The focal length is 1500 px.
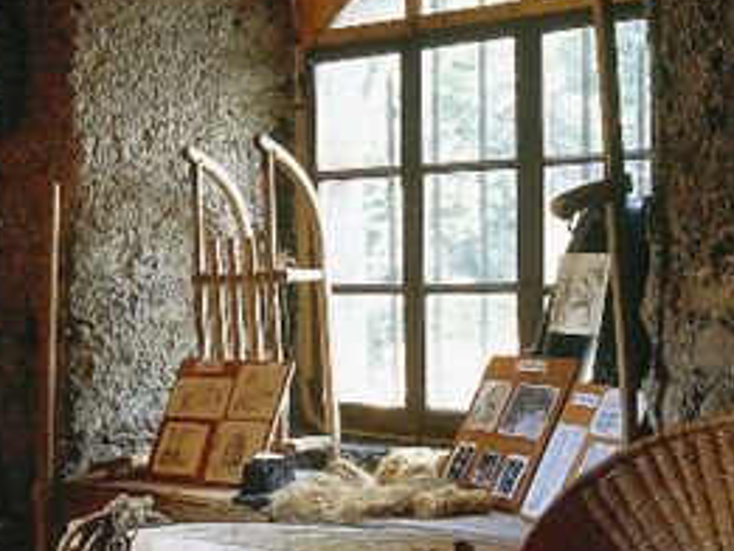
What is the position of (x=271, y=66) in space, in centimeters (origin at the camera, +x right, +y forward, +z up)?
(-28, 443, 61)

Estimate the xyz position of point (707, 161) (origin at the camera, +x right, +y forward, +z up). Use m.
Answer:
(0.55, 2.42, 0.18)

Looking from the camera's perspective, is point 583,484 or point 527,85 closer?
point 583,484

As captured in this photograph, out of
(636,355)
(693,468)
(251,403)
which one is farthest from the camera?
(251,403)

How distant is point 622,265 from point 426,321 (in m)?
1.51

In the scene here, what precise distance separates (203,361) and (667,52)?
1856 mm

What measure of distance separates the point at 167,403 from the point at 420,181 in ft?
3.08

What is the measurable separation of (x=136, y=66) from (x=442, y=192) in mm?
916

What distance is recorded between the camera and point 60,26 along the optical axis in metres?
4.11

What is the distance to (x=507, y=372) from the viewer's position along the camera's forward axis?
3.39 metres

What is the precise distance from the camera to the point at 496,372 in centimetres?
342

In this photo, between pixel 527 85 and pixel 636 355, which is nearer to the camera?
pixel 636 355

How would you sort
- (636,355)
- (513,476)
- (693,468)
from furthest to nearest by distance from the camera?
(513,476) > (636,355) > (693,468)

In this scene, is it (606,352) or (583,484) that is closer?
(583,484)

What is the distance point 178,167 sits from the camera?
14.0 feet

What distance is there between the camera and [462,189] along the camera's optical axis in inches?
159

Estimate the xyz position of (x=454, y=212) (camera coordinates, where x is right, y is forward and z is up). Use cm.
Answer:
(24, 406, 17)

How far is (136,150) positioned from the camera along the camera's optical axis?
13.8 ft

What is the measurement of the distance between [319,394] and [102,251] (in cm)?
76

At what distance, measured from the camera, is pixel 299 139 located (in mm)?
4467

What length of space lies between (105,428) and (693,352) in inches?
83.8

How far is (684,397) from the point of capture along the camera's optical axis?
2.48 meters

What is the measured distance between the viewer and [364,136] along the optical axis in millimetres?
4350
